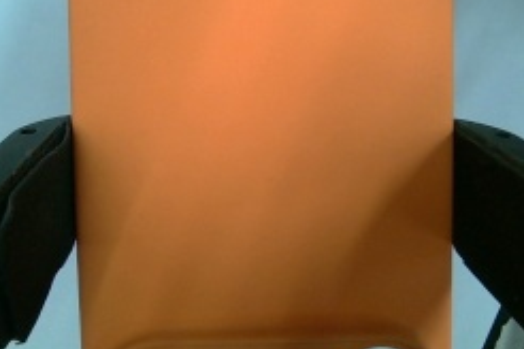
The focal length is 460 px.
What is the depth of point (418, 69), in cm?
8.3
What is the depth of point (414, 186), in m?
0.084
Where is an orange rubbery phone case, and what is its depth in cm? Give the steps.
Location: (263, 22)
Edge pixels: (77, 144), (450, 144)
Size in the image = 450 − 77 = 373 px
True size ≈ 6.8 cm
Depth = focal length × true size / size in the image = 460 × 6.8 / 373 = 8.4 cm
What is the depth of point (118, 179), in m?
0.083
